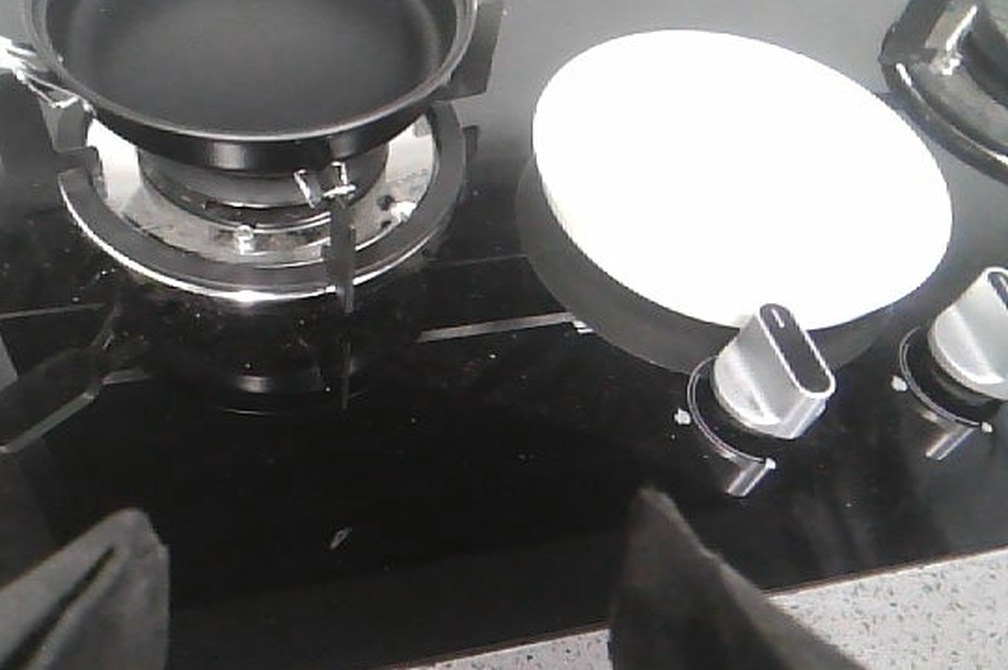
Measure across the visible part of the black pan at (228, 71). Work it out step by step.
Real span ≈ 13.5 cm
Edges: (51, 72), (453, 72)
Span in pixels = 453 − 51 = 402 px
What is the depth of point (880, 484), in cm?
34.3
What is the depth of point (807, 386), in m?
0.32
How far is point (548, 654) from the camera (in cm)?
29.9
